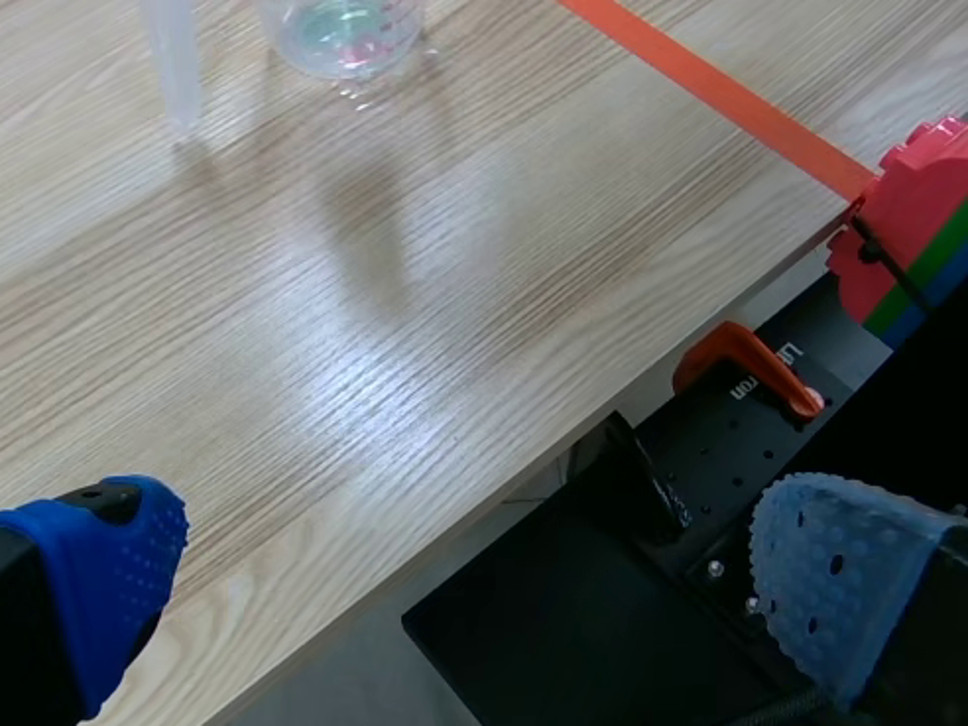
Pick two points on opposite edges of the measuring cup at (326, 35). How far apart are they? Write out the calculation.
True size ≈ 6.7 cm
Opposite edges: (268, 35), (418, 35)
Apparent size = 418 - 268 = 150 px
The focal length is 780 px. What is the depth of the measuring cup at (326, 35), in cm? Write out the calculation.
Depth = focal length · true size / apparent size = 780 · 6.7 / 150 = 34.8 cm
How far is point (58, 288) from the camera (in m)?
0.317
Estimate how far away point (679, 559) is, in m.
0.481
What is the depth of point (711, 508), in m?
0.491
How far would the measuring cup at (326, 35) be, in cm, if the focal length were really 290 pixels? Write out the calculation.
Depth = focal length · true size / apparent size = 290 · 6.7 / 150 = 13.0 cm
